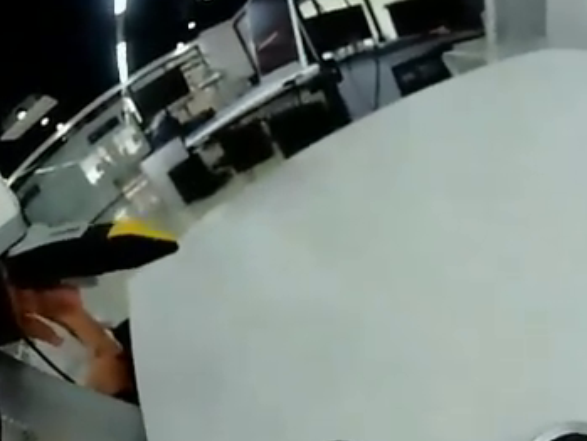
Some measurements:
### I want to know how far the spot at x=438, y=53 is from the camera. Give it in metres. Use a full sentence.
The distance between the lens and the spot at x=438, y=53 is 1.843 m.

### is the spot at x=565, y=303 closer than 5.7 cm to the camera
No

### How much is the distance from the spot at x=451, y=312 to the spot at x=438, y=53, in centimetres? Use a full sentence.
The Euclidean distance from the spot at x=451, y=312 to the spot at x=438, y=53 measures 211.6 cm.

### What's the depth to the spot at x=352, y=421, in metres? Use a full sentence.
The estimated depth of the spot at x=352, y=421 from the camera is 0.146 m.

